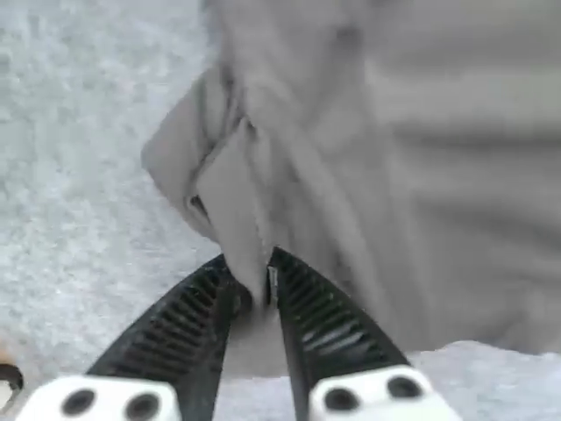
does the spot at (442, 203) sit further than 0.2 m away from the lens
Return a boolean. False
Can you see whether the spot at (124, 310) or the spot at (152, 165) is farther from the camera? The spot at (124, 310)
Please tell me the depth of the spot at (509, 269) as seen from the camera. 0.154 m
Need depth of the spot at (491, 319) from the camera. 0.164 m
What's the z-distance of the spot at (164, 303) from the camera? 0.102 m
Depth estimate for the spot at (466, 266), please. 0.156 m
